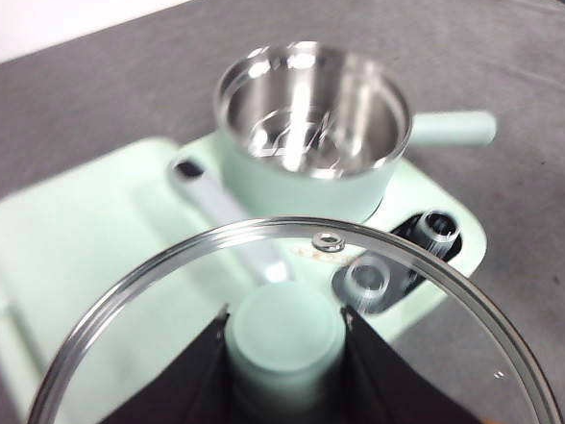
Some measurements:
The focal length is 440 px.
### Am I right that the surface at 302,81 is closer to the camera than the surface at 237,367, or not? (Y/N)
N

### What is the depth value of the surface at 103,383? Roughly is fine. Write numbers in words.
twenty-six centimetres

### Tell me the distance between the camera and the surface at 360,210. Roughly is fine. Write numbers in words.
thirty-six centimetres

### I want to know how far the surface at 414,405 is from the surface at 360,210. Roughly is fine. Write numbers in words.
twenty-nine centimetres

